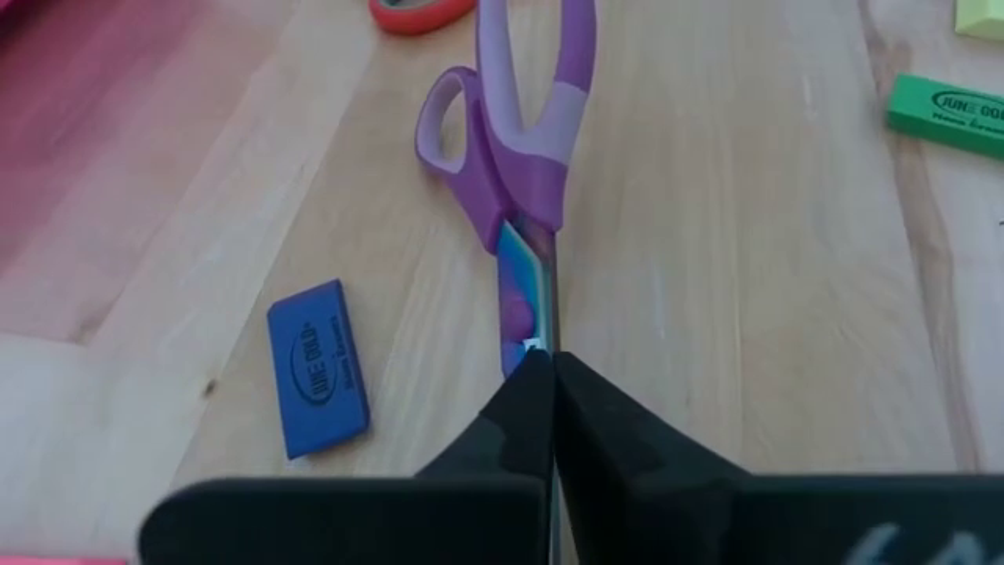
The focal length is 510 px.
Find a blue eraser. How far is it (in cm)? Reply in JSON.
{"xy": [319, 366], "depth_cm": 13.4}
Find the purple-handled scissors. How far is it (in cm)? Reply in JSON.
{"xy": [526, 157], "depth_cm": 12.2}
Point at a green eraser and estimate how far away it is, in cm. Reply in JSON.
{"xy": [946, 115], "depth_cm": 15.5}
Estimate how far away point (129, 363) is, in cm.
14.7
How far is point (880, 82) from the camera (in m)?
0.173
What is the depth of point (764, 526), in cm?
3.6
